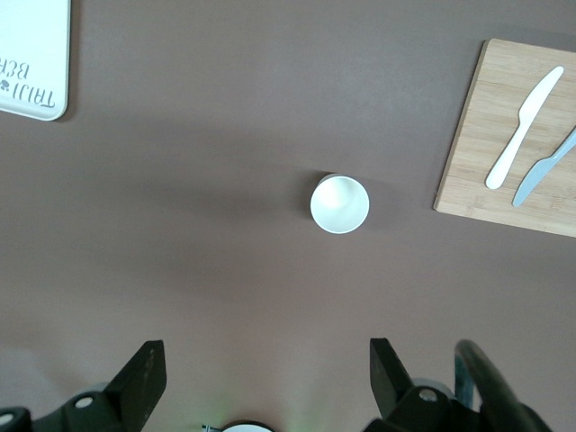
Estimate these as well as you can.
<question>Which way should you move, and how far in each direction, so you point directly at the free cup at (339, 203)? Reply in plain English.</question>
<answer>I'd say 8.8 centimeters right and 3.8 centimeters up.</answer>
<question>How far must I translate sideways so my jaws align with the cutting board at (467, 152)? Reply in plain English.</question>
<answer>About 26.6 centimeters right, I think.</answer>
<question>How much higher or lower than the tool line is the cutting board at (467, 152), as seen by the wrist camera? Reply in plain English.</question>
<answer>Nudge it 11.3 centimeters up.</answer>
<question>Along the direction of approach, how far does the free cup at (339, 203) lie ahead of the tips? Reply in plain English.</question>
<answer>36.1 centimeters from the fingertips.</answer>
